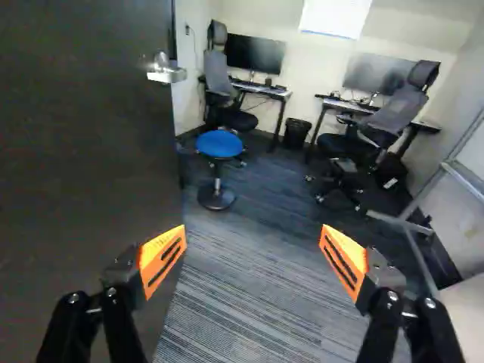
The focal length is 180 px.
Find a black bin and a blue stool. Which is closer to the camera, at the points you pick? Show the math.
Black bin: at (298, 128), depth ~ 255.3 cm
Blue stool: at (219, 145), depth ~ 121.6 cm
Compare the depths: 121.6 < 255.3
Closer: blue stool
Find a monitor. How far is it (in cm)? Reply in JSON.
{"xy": [259, 54], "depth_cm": 238.4}
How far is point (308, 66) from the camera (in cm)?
235.4
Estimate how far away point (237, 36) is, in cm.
235.3
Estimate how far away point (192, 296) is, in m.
0.96
